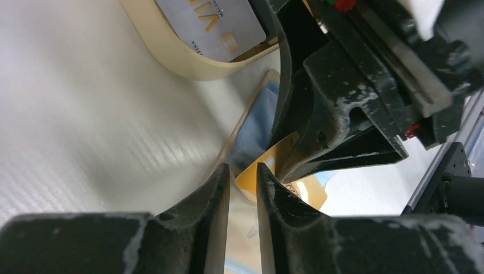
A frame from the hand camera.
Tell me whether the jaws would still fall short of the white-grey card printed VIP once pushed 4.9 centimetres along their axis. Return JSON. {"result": true}
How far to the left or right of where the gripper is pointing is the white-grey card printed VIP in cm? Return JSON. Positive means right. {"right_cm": -1.7}
